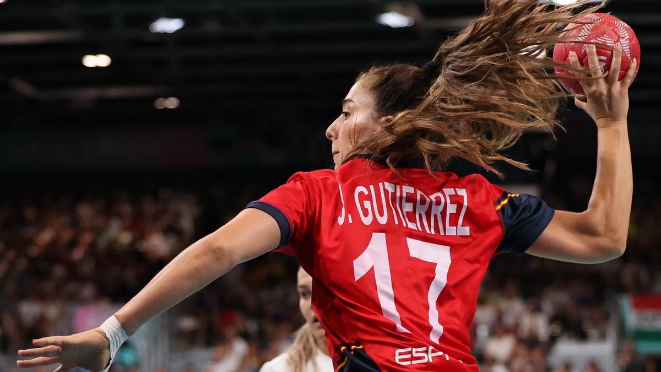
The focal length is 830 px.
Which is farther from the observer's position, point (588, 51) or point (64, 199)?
point (64, 199)

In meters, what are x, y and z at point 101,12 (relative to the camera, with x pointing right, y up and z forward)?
(-3.17, 2.41, 11.58)

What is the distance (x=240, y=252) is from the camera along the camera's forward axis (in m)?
2.02

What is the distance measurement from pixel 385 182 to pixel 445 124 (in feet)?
0.81

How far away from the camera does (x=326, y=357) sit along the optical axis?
396 centimetres

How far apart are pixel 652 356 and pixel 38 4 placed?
9667 mm

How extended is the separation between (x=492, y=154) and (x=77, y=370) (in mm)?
1330

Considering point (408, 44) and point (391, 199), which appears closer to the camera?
point (391, 199)

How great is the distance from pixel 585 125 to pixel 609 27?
14212 millimetres

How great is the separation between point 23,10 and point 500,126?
10686 millimetres

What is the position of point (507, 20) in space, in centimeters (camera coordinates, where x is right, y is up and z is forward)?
(51, 48, 241)

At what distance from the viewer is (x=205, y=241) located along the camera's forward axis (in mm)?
2006

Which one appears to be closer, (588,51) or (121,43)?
(588,51)

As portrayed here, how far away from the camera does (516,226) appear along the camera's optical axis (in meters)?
2.37

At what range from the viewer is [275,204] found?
210 centimetres

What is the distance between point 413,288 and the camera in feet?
7.13

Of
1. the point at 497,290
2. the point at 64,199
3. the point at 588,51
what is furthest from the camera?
the point at 64,199

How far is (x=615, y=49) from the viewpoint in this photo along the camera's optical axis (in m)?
2.50

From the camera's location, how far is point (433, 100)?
239 centimetres

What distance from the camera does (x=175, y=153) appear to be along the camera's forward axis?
17547 millimetres

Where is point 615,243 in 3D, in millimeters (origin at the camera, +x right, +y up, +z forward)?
(815, -166, 2391)

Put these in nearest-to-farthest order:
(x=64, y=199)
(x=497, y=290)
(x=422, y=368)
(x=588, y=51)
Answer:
1. (x=422, y=368)
2. (x=588, y=51)
3. (x=497, y=290)
4. (x=64, y=199)
